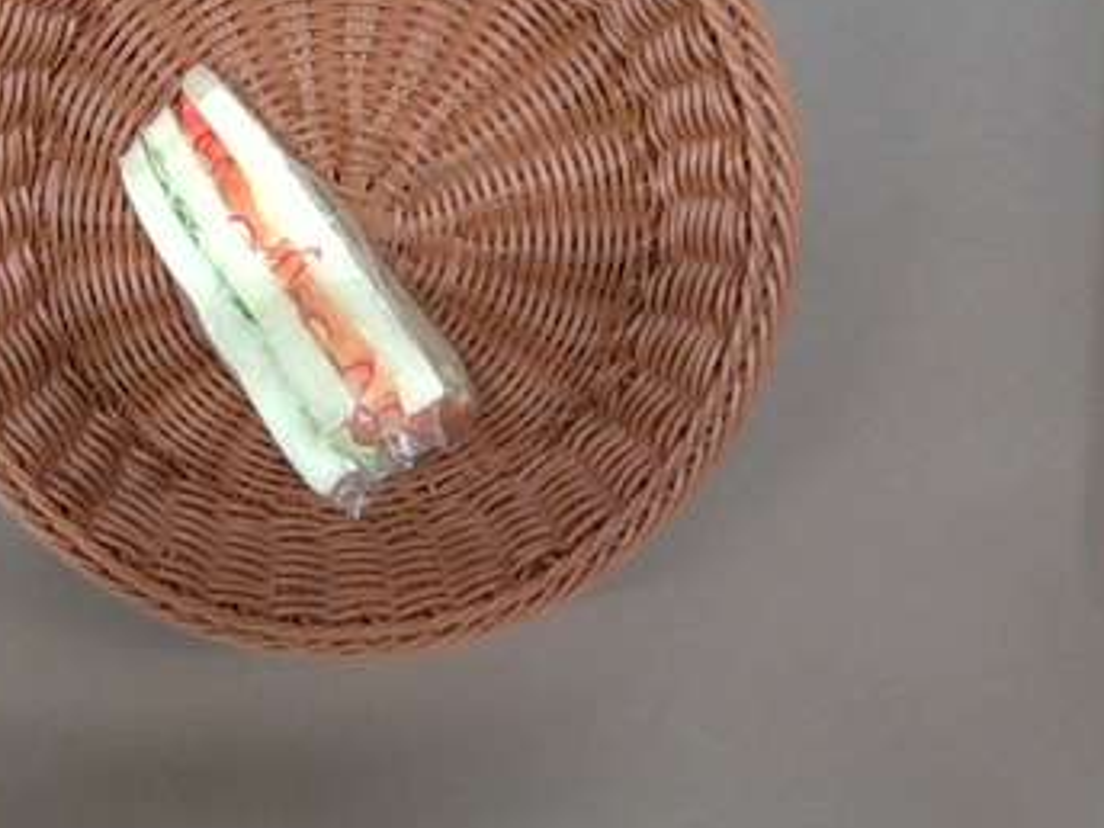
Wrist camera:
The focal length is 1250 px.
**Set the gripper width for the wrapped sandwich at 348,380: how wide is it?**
0.056m

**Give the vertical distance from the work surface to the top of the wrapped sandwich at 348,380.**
0.131m

